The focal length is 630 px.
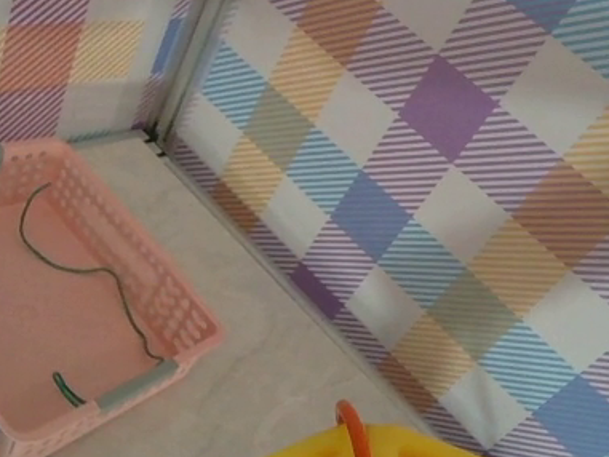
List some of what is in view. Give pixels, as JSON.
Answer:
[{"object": "orange cable", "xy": [358, 449]}]

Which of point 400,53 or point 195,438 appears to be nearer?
point 195,438

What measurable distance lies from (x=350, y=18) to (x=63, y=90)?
354 millimetres

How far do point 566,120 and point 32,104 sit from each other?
1.965ft

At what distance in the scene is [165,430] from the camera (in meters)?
0.606

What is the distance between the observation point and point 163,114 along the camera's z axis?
924 mm

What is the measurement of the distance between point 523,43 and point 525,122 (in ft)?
0.261

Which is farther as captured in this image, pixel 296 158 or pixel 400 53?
pixel 296 158

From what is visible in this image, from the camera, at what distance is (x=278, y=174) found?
0.862 metres

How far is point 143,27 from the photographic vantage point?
2.610 feet

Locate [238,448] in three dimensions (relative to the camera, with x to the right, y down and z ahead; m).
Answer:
(-0.063, 0.215, 0.625)

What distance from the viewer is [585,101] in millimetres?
594

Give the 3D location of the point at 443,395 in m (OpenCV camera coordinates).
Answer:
(0.180, 0.216, 0.800)

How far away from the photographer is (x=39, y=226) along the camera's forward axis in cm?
70.3

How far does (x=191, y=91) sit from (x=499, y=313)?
20.51 inches

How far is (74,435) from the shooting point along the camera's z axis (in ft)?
1.816

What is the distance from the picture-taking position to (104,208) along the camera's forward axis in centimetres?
67.5

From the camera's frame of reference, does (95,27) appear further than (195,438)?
Yes
